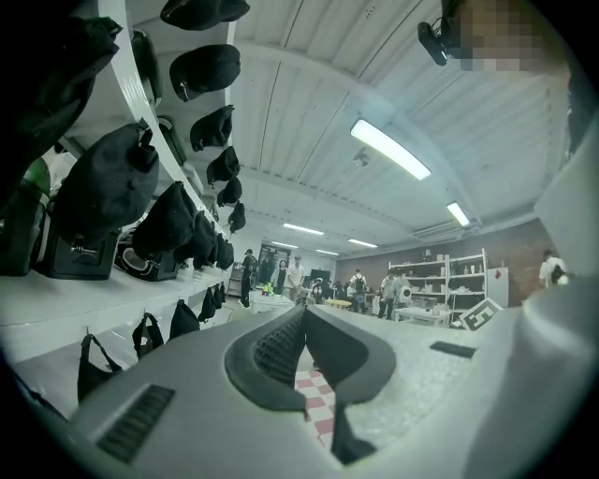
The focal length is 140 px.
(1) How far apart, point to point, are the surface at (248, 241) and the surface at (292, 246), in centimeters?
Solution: 144.1 centimeters
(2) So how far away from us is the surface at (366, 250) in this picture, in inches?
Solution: 186.6 inches
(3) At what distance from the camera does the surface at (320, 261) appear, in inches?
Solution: 185.5 inches
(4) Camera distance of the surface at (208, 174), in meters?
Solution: 0.582 meters
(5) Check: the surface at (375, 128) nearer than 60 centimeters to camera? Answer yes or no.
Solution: no
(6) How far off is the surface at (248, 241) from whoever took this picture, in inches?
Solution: 174.1 inches
